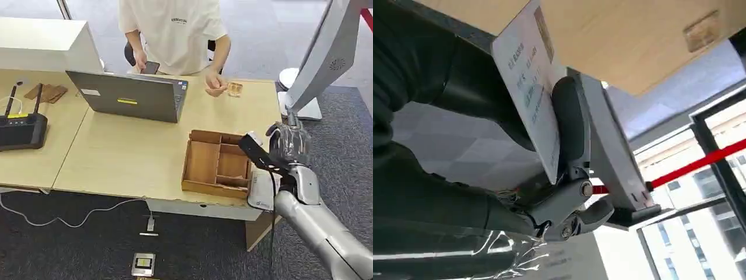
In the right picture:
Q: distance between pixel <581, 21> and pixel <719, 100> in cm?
333 cm
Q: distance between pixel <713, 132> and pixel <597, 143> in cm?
253 cm
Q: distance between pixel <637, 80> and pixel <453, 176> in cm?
268 cm
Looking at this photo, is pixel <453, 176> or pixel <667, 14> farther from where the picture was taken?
pixel <453, 176>
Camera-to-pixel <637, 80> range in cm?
54 cm
